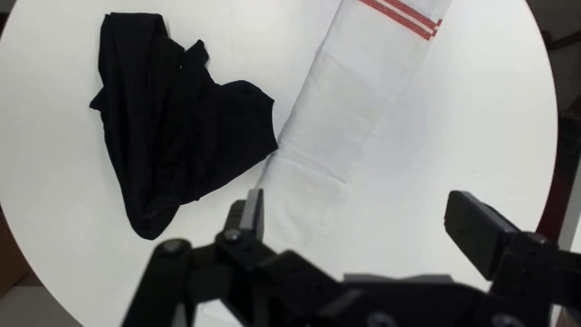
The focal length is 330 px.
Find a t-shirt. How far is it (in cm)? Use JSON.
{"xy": [154, 132], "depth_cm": 40.3}
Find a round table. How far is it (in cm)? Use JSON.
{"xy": [481, 145], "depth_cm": 52.1}
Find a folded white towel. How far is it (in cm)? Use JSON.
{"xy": [345, 105], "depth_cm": 49.8}
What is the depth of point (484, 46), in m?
0.475
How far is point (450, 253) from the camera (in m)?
0.580
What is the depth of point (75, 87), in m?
0.497
